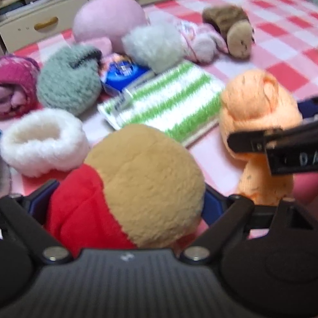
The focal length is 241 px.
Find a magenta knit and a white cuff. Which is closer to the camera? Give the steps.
Magenta knit: pixel (9, 85), depth ≈ 26.6 cm
White cuff: pixel (45, 141), depth ≈ 19.5 cm
Depths: 19.5 < 26.6
Answer: white cuff
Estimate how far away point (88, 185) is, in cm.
10.6
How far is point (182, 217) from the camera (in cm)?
10.2
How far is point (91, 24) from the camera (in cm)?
30.0
